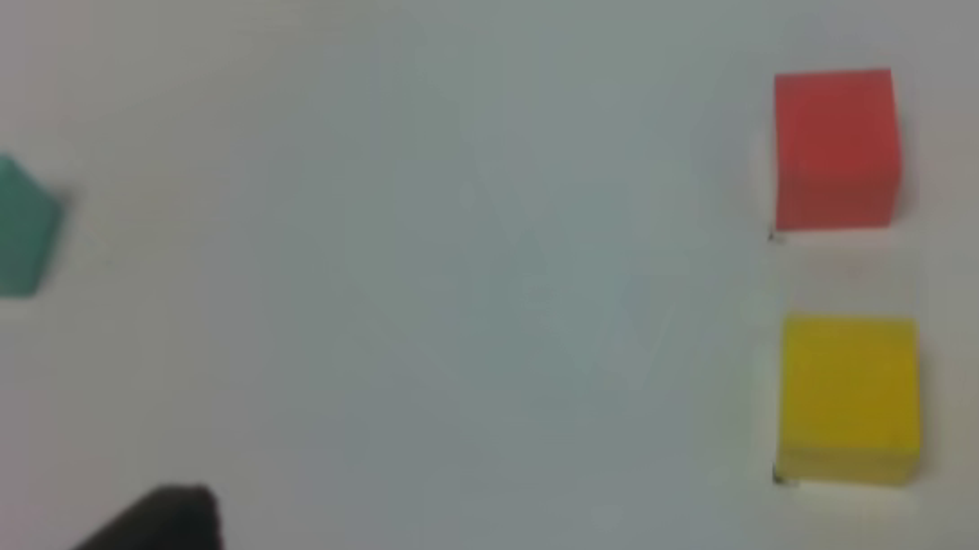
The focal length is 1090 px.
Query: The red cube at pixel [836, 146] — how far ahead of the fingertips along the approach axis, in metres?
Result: 0.248 metres
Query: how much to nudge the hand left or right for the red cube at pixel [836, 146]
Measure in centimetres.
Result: right: 9.1 centimetres
